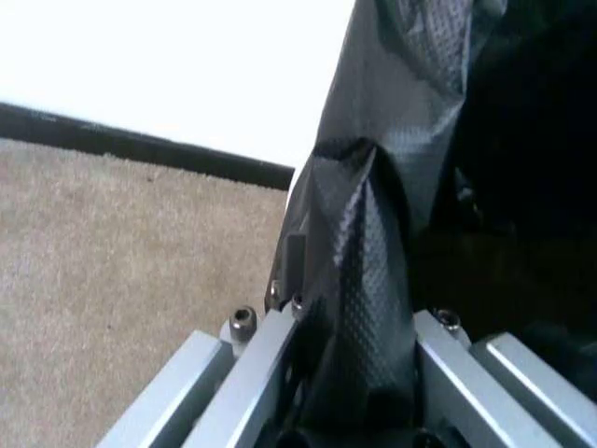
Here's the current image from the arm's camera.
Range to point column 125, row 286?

Approximately 463 millimetres

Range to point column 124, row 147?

Approximately 536 millimetres

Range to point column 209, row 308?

Approximately 499 millimetres

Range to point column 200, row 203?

Approximately 578 millimetres

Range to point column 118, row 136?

Approximately 519 millimetres

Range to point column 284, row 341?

Approximately 80 millimetres

